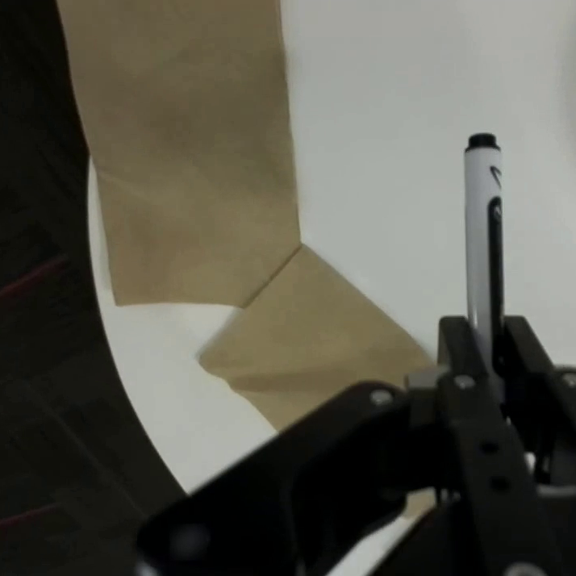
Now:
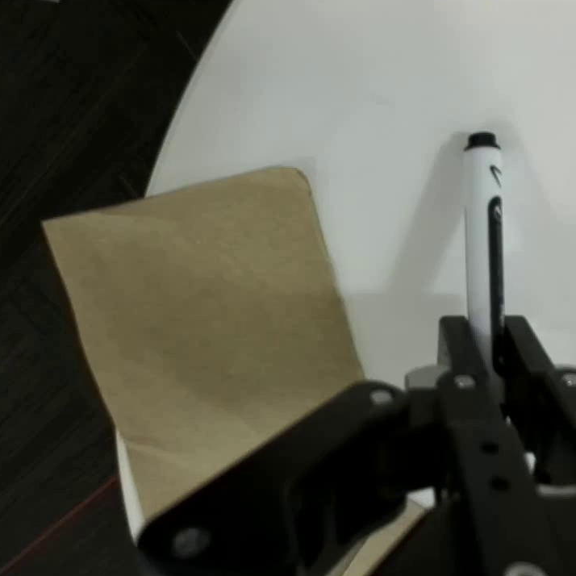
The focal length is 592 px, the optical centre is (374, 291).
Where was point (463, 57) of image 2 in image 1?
out of view
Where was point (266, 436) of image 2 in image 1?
[207, 185]
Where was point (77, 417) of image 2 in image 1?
[3, 208]
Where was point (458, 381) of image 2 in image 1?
on the gripper
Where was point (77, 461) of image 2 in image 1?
out of view
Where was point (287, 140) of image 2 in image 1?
out of view
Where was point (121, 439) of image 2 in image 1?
[89, 168]
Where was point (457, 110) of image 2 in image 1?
out of view
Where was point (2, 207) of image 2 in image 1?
out of view
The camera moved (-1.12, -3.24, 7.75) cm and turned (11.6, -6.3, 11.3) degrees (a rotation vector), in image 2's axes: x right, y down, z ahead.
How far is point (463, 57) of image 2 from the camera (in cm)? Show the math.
In image 1: out of view, so can't triangulate
Estimated depth ≈ 16.5 cm
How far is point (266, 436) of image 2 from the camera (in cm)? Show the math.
In image 1: (207, 185)
Lens distortion: small
Corrected for the turn = (207, 185) rotated by (-11.6, 6.3, -11.3) degrees = (271, 334)
Shift in y = 334 - 436 = -102 px
Pixels from centre = 334 - 291 = 43 px
Depth = (focal length * move down - pixels from centre * move ahead) / shift = (592 * (-3.24) - 43 * 7.75) / (-102) = (-1918.08 - 333.25) / (-102) = -2251.33 / (-102) = 22.1 cm
